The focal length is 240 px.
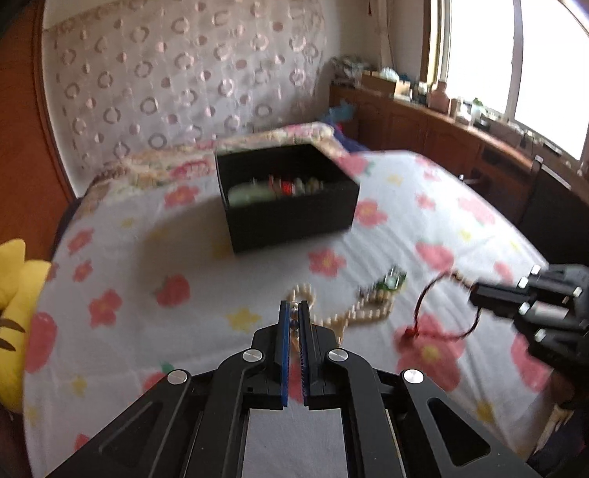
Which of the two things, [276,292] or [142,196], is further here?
[142,196]

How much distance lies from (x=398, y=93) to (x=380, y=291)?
1.794 m

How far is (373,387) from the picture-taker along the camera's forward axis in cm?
5.9

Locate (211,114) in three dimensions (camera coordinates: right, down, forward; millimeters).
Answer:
(-681, -1032, 1726)

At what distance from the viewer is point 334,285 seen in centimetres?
20.2

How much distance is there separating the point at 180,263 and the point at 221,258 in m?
0.043

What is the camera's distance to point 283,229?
0.225m

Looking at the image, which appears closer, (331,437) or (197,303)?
(331,437)

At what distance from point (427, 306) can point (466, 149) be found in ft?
4.321

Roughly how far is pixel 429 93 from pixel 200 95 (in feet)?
5.693

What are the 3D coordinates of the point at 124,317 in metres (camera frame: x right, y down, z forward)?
(-0.151, 0.068, 0.167)

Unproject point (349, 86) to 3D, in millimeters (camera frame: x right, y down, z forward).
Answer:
(474, -1337, 1771)

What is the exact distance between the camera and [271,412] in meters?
0.123

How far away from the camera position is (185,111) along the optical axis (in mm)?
1602

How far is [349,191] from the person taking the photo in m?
0.222

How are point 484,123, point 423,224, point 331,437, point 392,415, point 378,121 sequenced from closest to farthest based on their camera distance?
point 392,415 < point 331,437 < point 423,224 < point 484,123 < point 378,121

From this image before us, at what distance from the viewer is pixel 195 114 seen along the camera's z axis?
5.456 ft

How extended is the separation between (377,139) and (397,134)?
21.5cm

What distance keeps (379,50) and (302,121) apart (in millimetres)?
1014

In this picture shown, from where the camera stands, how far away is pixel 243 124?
1897mm

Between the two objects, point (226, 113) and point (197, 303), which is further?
point (226, 113)

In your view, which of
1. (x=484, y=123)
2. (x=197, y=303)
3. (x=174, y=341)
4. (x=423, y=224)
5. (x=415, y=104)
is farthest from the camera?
(x=415, y=104)

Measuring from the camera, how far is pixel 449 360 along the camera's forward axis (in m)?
0.143
